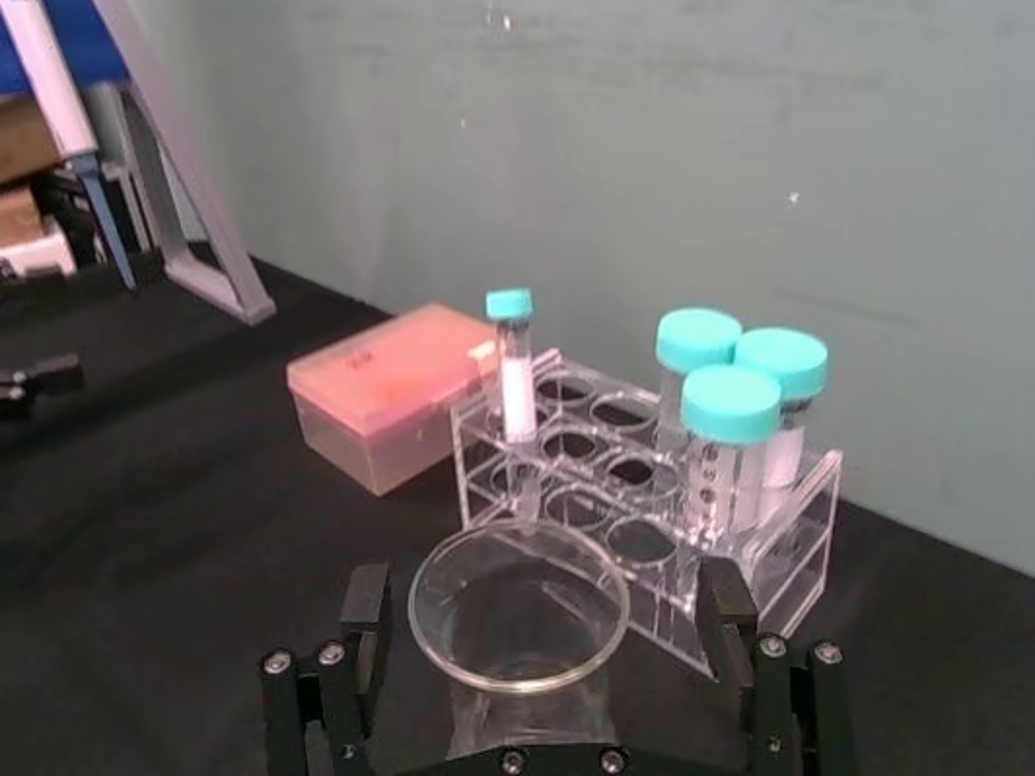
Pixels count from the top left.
Width-wise, the box at (376, 391) comes in at 11 centimetres.
